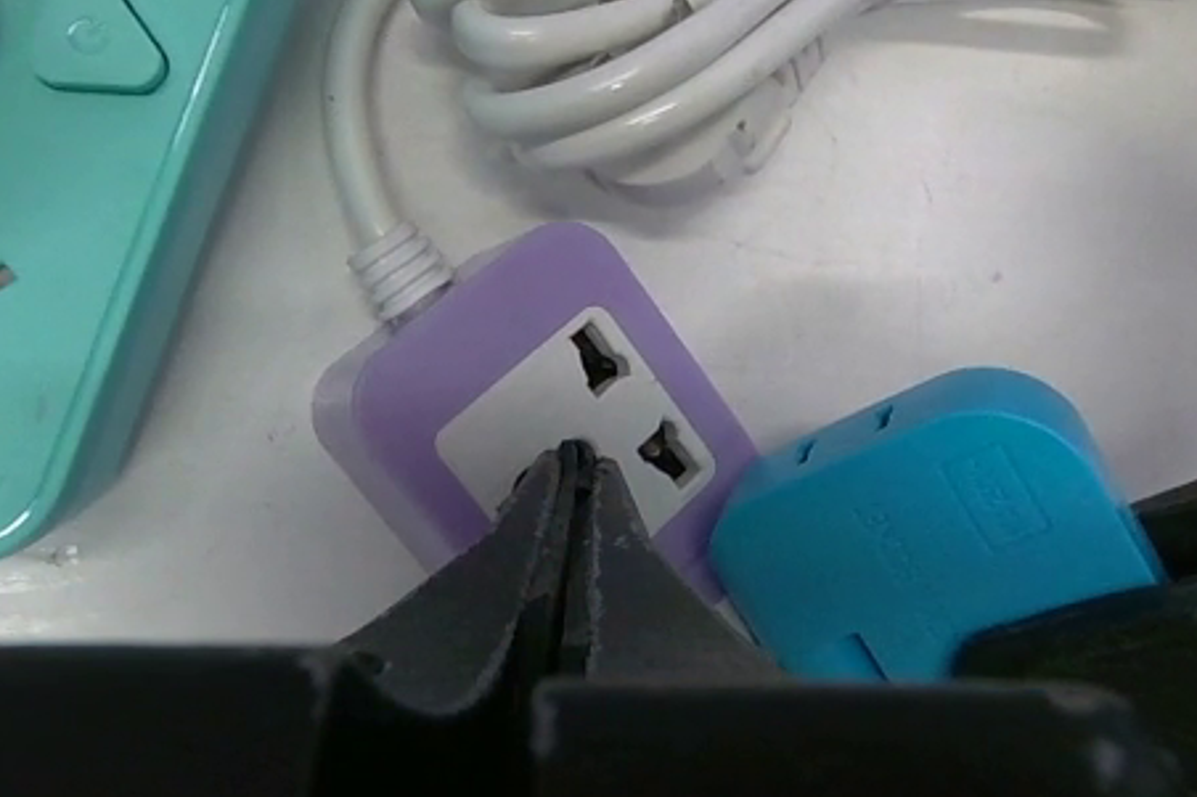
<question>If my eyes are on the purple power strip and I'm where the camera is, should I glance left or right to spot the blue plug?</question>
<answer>right</answer>
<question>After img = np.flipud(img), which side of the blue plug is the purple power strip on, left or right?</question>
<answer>left</answer>
